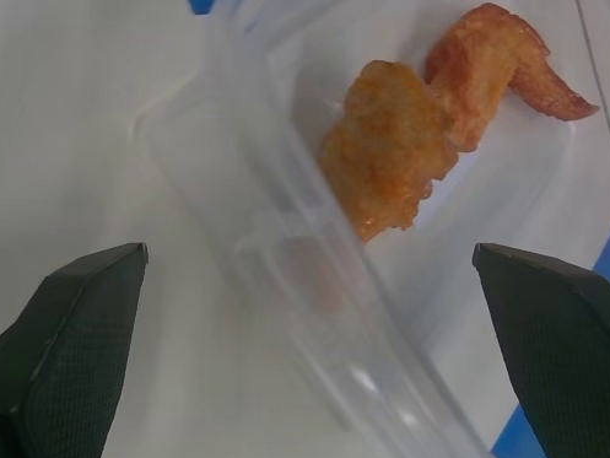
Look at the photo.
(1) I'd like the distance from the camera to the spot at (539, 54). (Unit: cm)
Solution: Close to 18.9 cm.
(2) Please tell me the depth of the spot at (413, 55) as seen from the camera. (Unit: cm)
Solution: 17.7 cm from the camera.
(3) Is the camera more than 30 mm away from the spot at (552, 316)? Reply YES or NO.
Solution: YES
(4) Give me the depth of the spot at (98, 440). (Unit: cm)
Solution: Maybe 7.2 cm.
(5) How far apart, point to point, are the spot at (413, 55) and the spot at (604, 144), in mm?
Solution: About 145 mm, straight-line.
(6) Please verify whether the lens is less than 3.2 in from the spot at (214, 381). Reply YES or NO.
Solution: NO
